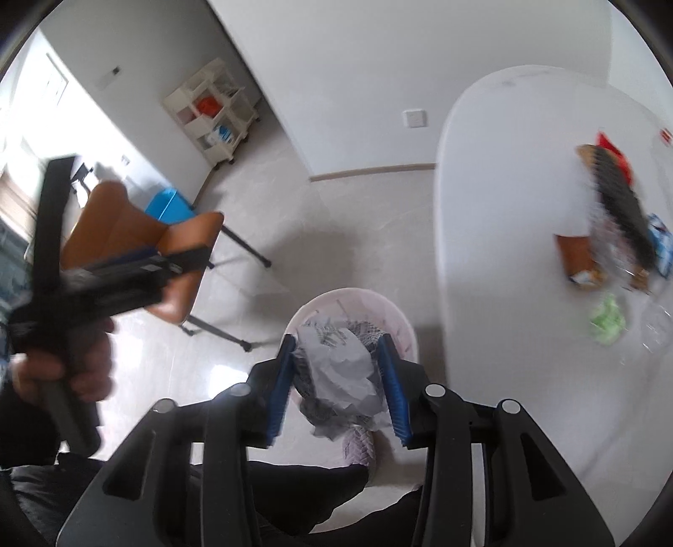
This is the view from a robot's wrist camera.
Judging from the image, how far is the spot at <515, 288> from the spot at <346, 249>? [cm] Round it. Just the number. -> 100
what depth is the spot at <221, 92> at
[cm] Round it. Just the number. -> 165
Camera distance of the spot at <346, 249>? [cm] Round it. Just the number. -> 117
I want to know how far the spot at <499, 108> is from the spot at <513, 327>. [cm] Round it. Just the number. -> 35
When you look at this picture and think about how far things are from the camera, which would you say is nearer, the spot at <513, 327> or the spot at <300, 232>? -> spot at <513, 327>
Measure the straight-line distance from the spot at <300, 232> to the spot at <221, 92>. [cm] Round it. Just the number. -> 161
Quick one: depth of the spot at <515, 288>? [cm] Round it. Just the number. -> 19
